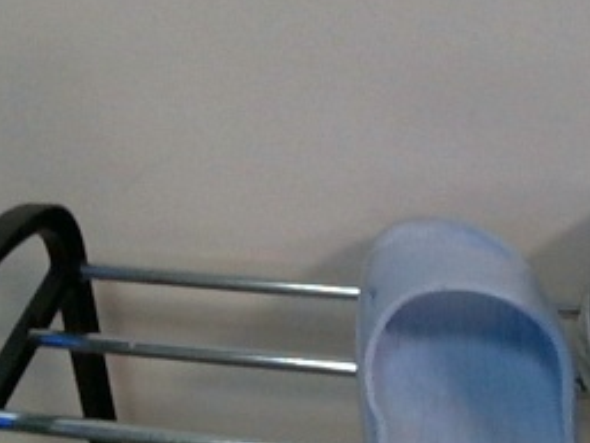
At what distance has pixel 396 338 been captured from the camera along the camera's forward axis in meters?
0.418

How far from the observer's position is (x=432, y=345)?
0.417m

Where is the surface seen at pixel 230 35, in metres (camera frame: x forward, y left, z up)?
(0.454, 0.031, 0.090)

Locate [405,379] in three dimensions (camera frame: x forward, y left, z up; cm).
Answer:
(39.7, -4.8, -7.0)

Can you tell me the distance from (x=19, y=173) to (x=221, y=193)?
11.4 cm

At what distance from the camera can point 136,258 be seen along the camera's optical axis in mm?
531

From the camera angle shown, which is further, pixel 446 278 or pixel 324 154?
pixel 324 154

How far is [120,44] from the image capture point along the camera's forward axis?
1.529ft

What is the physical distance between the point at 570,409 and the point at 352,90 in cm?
18.8

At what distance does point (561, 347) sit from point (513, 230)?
0.127 m

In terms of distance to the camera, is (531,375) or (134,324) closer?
(531,375)

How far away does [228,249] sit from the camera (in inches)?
20.40

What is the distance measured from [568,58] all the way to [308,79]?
125mm

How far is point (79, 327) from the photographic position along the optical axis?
0.504 meters

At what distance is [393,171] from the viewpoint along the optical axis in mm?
478

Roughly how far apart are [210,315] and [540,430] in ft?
0.763

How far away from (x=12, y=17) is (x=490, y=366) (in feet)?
0.950

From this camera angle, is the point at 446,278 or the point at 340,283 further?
the point at 340,283

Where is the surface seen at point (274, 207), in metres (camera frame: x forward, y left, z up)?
(0.499, 0.011, 0.007)

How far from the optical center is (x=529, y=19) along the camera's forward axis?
43.0cm

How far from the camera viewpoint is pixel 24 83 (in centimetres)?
48.5
